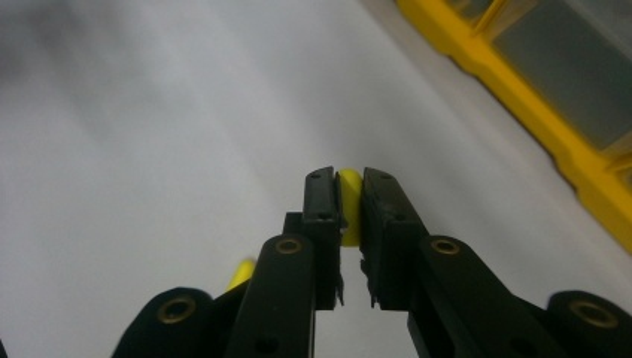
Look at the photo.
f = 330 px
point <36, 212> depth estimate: 229 millimetres
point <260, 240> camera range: 221 millimetres
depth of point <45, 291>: 217 millimetres
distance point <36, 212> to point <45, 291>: 56 millimetres
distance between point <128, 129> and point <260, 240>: 131 millimetres
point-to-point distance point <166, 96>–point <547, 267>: 297 millimetres
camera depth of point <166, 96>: 248 millimetres
